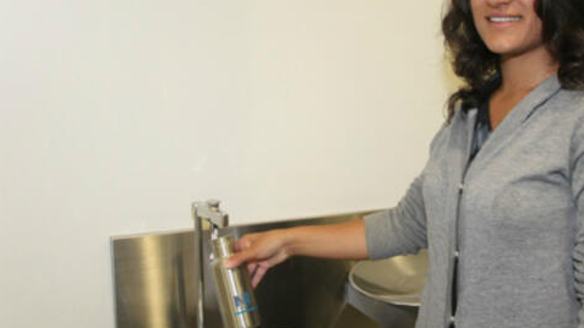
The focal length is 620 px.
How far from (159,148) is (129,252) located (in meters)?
0.25

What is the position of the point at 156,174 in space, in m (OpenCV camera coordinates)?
(-0.32, 0.02, 1.52)

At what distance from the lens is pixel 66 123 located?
1451 mm

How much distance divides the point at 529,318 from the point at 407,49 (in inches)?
37.1

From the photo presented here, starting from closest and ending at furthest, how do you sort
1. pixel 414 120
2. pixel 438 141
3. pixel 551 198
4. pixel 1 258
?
pixel 551 198, pixel 438 141, pixel 1 258, pixel 414 120

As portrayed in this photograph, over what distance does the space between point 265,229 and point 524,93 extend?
79 cm

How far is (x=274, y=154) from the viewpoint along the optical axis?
62.9 inches

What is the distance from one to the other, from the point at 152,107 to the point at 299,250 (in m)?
0.49

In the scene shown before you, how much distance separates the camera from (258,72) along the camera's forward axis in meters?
1.56

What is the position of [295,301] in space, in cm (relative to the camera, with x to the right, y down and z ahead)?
(1, 36, 162)

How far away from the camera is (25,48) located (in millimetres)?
1410

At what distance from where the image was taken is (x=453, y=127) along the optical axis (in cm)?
108

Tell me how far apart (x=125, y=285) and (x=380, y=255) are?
0.62 metres

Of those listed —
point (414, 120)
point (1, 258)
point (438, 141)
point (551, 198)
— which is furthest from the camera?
point (414, 120)

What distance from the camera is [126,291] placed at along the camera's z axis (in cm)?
150

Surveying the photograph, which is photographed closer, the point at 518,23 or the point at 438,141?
the point at 518,23

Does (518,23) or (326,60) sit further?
(326,60)

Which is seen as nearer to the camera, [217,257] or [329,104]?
[217,257]

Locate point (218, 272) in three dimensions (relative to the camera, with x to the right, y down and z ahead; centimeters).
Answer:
(-14, 21, 122)

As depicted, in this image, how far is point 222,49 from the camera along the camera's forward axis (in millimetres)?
1529

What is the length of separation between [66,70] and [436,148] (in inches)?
33.8

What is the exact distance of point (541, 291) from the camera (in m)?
0.89

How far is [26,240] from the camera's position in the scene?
4.78 ft
